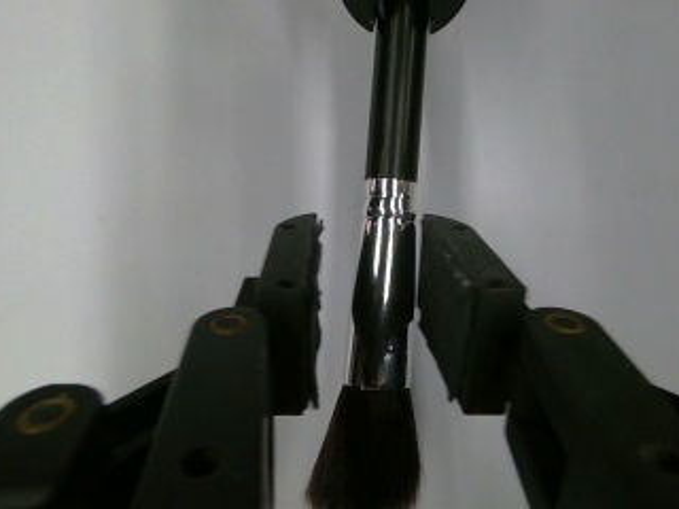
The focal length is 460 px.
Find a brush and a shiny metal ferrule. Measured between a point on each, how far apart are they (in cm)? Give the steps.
Brush: at (366, 474), depth ≈ 8.5 cm
Shiny metal ferrule: at (378, 370), depth ≈ 9.0 cm
Gap in the image plane ≈ 1.8 cm
Depth gap = 9.0 − 8.5 = 0.5 cm
Straight-line distance = √(gap in the image plane² + depth gap²) = √(1.8² + 0.5²) = 1.9 cm
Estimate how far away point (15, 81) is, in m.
0.148
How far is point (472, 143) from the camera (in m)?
0.135
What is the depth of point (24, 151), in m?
0.146
